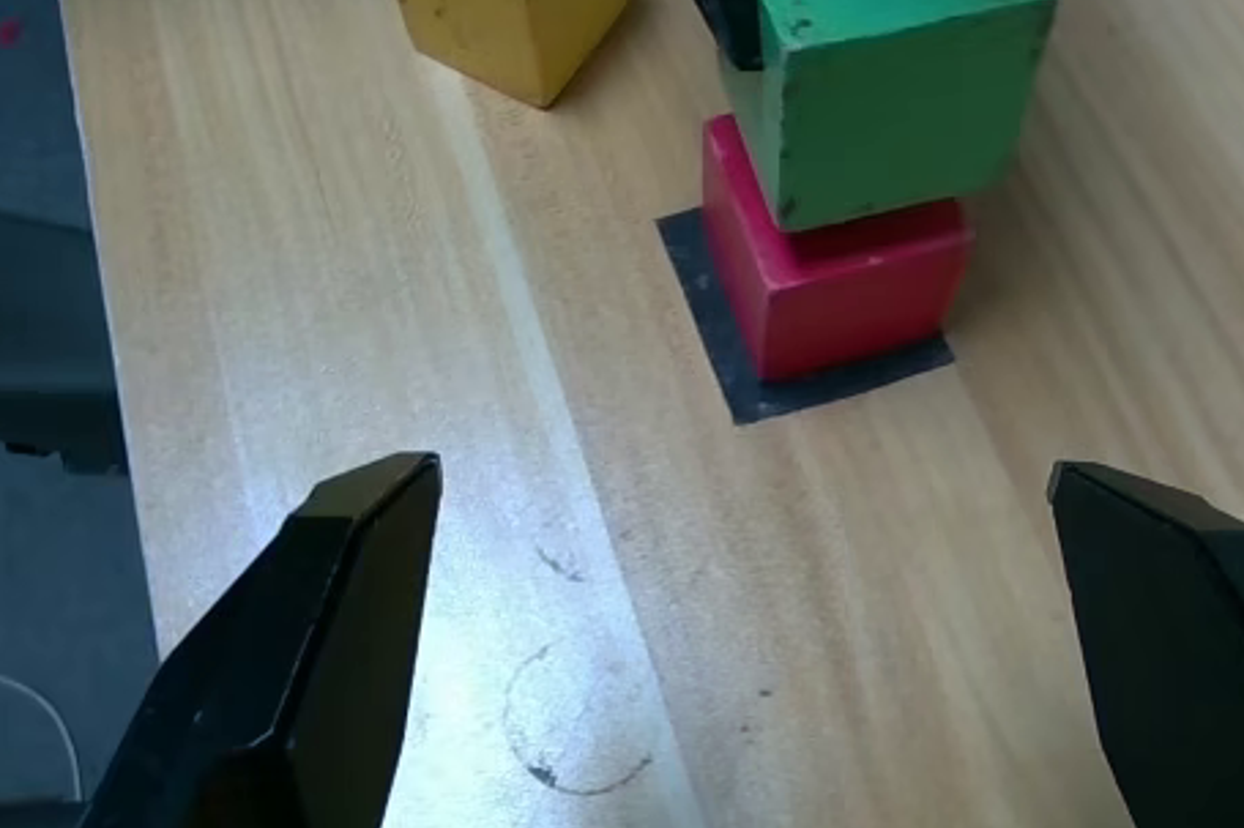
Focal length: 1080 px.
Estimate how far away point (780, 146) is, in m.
0.170
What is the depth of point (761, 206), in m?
0.201
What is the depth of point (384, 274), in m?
0.243
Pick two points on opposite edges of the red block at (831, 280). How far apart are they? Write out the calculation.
Real size ≈ 5.3 cm
Edges: (705, 232), (942, 323)
Size in pixels = √((942 − 705)² + (323 − 232)²) = 254 px
